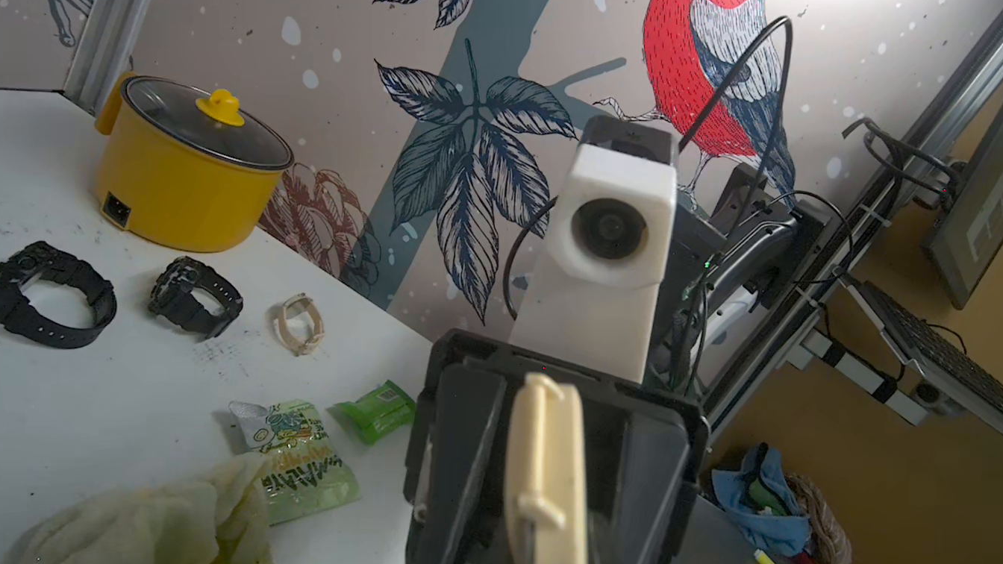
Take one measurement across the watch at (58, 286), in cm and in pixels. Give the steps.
Physical span ≈ 7.4 cm
Edges: (18, 333), (82, 260)
Span in pixels = √((82 - 18)² + (333 - 260)²) = 97 px
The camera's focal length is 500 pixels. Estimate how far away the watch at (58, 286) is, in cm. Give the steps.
Distance = focal length · physical span / span in pixels = 500 · 7.4 / 97 = 38.1 cm
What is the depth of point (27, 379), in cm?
35.5
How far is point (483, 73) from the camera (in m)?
0.673
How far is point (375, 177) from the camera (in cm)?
72.9
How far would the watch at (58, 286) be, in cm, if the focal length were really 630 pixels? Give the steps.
Distance = focal length · physical span / span in pixels = 630 · 7.4 / 97 = 48.1 cm
